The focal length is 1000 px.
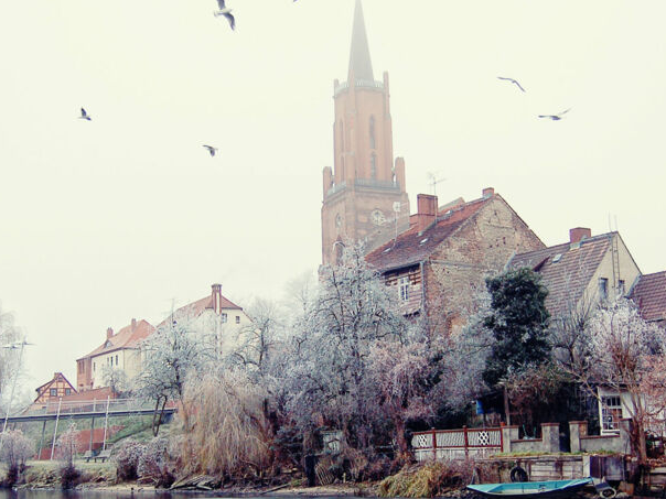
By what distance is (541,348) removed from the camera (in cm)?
4155

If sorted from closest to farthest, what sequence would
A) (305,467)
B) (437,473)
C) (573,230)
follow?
1. (437,473)
2. (305,467)
3. (573,230)

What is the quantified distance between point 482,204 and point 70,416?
34.2 meters

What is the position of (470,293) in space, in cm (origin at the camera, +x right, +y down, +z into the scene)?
(713, 229, 5175)

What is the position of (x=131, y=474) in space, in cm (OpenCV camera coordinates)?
(-1106, 1236, 5467)

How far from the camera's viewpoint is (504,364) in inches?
1642

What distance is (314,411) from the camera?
44.9 meters

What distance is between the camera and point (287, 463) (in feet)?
154

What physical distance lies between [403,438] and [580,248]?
14.9 metres

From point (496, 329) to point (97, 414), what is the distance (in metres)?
36.1

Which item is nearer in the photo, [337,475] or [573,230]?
[337,475]

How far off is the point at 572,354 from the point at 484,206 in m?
17.1

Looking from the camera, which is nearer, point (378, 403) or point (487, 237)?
point (378, 403)

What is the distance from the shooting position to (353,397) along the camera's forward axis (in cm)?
4380

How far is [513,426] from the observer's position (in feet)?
126

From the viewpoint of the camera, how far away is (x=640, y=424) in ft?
112

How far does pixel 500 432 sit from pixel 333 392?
865 cm

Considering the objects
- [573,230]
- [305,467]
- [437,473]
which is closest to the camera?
[437,473]

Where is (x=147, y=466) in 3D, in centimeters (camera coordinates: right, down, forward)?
(-993, 1161, 5318)

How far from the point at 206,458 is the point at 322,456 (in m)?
5.58

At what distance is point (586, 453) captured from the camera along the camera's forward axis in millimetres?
35156

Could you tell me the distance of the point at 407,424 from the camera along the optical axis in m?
44.8

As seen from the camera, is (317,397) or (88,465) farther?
(88,465)
